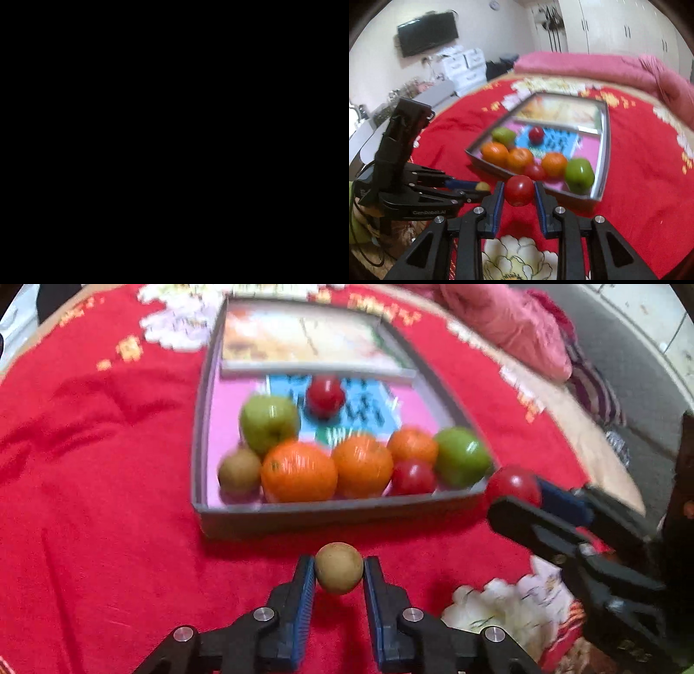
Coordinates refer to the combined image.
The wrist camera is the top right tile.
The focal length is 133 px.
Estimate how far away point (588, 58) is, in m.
0.56
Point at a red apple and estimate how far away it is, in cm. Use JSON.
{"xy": [519, 190], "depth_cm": 10.7}
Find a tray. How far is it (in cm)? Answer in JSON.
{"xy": [600, 192], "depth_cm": 13.2}
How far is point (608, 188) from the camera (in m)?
0.15
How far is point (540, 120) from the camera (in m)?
0.29
